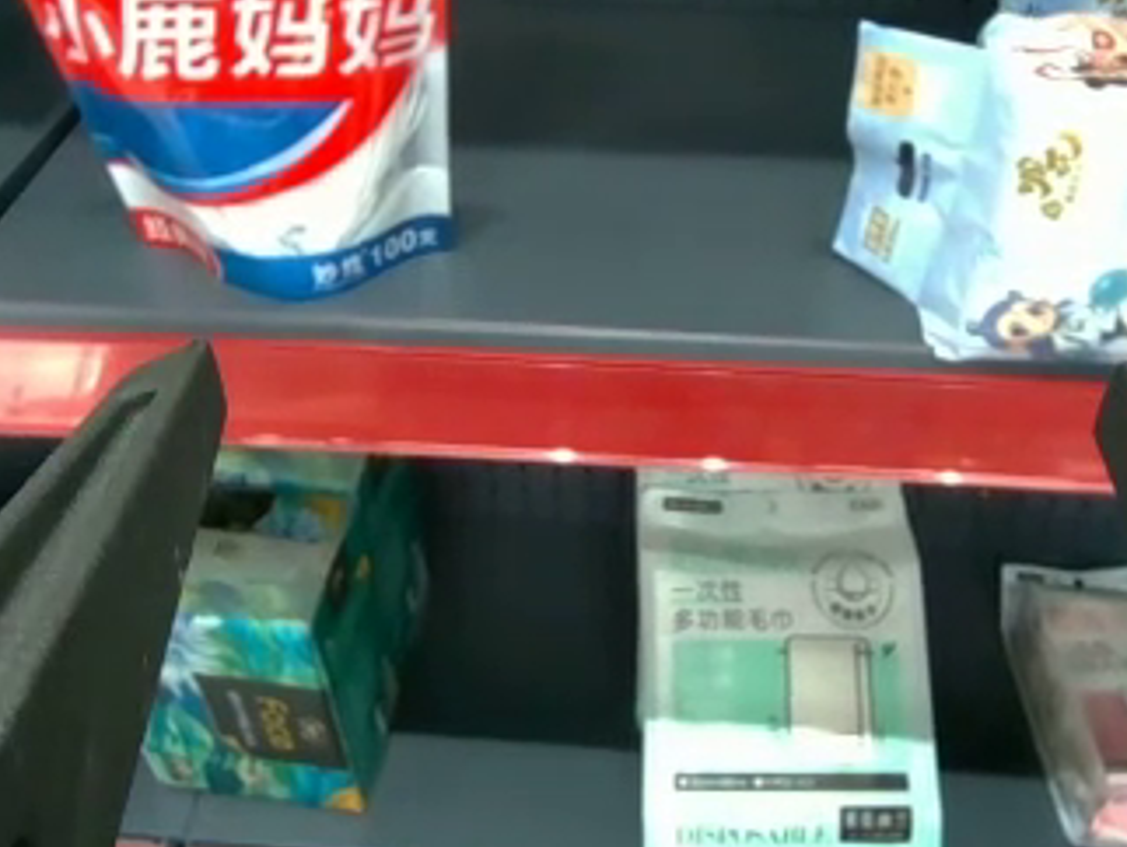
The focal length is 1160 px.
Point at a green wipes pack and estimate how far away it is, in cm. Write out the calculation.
Position in the image: (782, 610)
Opposite edges: (641, 679), (924, 674)
Size in the image = √((924 − 641)² + (679 − 674)²) = 283 px
Actual size ≈ 16.0 cm
Distance = focal length × actual size / size in the image = 1160 × 16.0 / 283 = 65.6 cm
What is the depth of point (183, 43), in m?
0.36
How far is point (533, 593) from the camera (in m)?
0.78
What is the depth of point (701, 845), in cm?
62.7
